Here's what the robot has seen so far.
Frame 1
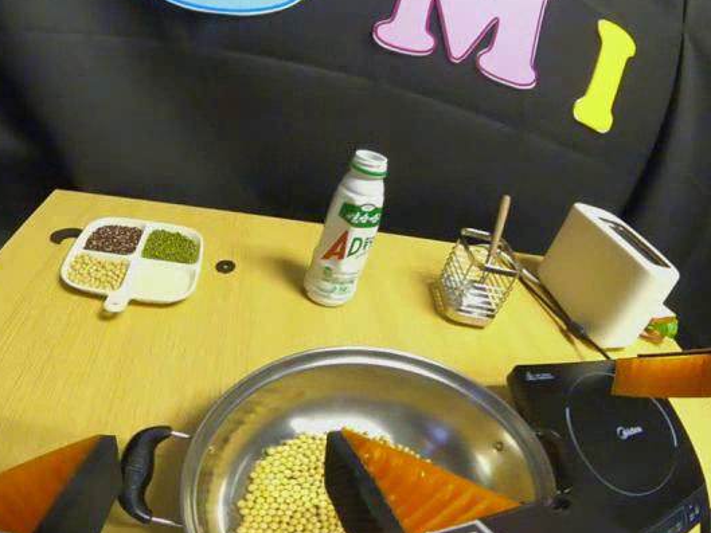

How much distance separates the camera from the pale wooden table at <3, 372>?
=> 10.7 in
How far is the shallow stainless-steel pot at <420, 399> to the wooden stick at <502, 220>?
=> 13.7 in
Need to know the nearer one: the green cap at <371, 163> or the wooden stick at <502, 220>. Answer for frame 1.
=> the green cap
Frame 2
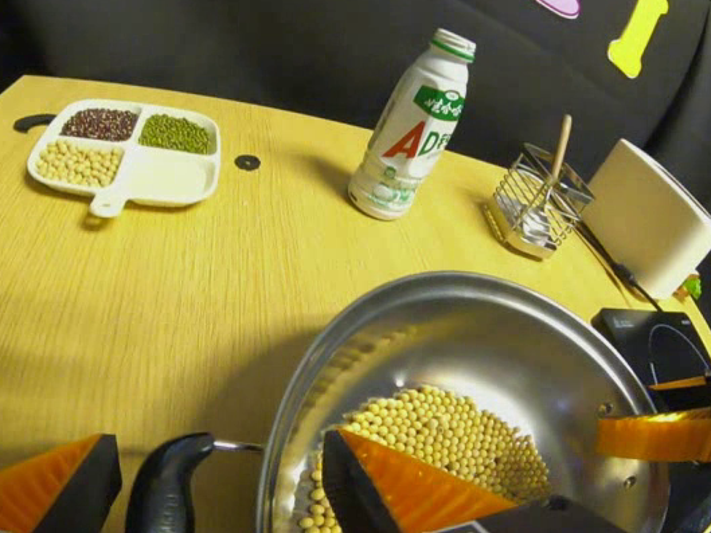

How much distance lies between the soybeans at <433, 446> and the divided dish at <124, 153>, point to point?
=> 13.0 in
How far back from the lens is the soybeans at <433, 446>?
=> 9.6 in
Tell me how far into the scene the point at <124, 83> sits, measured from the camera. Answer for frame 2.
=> 18.8 in
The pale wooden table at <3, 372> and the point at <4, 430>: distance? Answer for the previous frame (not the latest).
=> 2.8 in
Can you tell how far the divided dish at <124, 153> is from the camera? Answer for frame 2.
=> 11.6 in
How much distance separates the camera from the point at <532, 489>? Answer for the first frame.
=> 11.1 in
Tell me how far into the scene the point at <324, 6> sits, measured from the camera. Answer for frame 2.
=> 20.2 in
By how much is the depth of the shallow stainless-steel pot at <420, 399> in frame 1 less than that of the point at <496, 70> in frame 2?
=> 12.6 in
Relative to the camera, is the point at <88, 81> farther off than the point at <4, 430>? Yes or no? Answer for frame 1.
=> yes
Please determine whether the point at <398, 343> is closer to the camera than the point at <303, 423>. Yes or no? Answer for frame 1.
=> no
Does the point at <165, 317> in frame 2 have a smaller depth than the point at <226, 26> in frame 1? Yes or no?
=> yes
